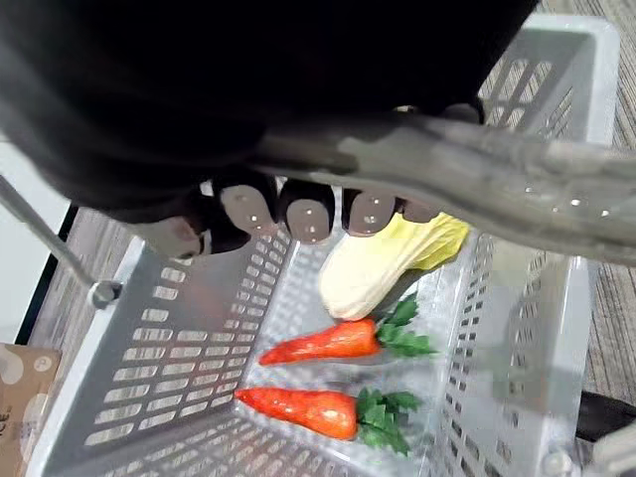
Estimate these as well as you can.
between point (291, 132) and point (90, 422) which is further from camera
point (90, 422)

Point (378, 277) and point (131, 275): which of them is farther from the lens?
point (378, 277)

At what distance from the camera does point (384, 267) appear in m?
0.262

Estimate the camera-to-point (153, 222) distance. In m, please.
0.079

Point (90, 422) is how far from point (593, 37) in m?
0.361

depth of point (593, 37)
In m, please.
0.154

